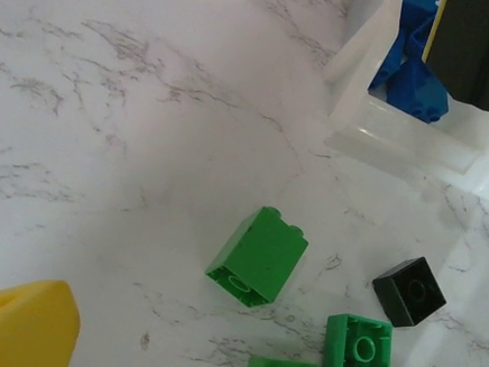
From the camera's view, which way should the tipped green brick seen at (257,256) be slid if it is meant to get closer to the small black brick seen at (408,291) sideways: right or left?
right
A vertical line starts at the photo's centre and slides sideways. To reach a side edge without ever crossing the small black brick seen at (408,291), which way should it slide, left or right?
left
